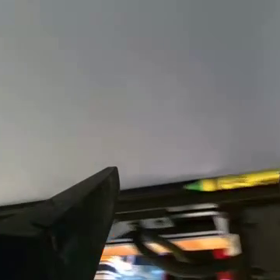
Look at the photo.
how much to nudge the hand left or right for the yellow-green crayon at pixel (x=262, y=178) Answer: Right: 0.045 m
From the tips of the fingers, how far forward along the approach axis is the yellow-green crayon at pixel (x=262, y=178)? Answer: Roughly 0.050 m
